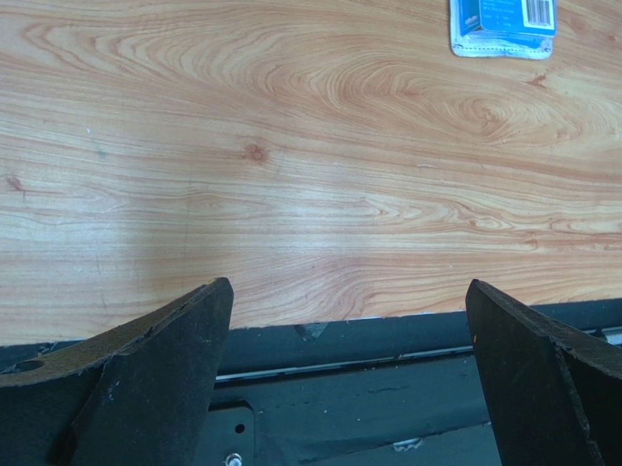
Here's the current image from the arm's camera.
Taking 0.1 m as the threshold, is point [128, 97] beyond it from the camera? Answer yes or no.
Yes.
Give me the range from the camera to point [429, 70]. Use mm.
318
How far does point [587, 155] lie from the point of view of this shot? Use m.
0.380
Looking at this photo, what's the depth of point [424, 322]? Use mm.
345
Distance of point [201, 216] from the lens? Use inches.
10.7
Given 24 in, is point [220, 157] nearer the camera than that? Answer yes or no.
Yes.
